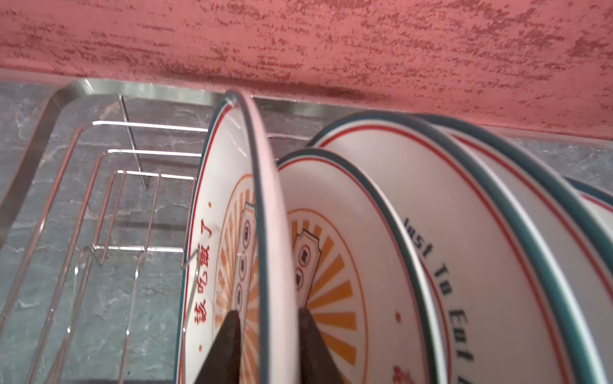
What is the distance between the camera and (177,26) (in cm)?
26.2

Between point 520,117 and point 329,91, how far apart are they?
27.9cm

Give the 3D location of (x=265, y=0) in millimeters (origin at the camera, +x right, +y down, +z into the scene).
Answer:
(-38, -165, 250)

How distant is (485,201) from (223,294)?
131mm

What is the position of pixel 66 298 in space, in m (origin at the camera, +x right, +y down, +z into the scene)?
(-0.190, 0.080, 0.211)

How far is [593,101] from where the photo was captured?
42.7 centimetres

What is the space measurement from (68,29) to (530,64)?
502mm

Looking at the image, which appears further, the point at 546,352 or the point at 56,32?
the point at 56,32

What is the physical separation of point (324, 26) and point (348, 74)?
2.83 inches

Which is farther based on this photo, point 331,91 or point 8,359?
point 331,91

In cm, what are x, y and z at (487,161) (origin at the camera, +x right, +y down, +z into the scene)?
(6.0, -1.0, 10.8)

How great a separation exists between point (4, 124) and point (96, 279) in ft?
0.606

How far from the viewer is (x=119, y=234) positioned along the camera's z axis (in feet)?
0.787

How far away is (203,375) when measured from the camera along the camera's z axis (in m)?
0.068

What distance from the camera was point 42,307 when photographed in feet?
0.671

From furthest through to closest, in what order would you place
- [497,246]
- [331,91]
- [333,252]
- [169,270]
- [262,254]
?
[331,91] → [169,270] → [333,252] → [497,246] → [262,254]

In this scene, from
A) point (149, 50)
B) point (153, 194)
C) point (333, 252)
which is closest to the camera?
point (333, 252)

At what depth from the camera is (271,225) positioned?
7.3cm

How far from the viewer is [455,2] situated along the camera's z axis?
0.900ft

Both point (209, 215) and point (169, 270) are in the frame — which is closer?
point (209, 215)

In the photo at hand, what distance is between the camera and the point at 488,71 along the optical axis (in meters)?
0.356

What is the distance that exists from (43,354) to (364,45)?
37.6cm

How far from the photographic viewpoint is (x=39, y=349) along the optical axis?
191mm
